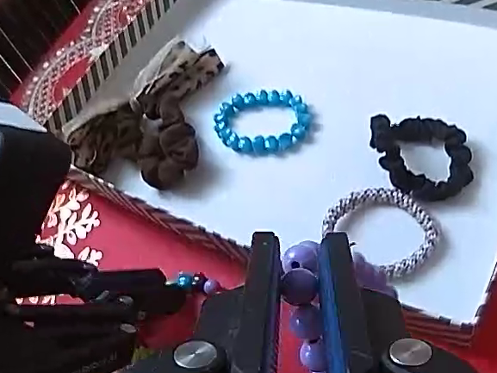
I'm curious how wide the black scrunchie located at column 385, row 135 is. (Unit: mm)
52 mm
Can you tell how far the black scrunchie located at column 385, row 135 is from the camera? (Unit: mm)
301 mm
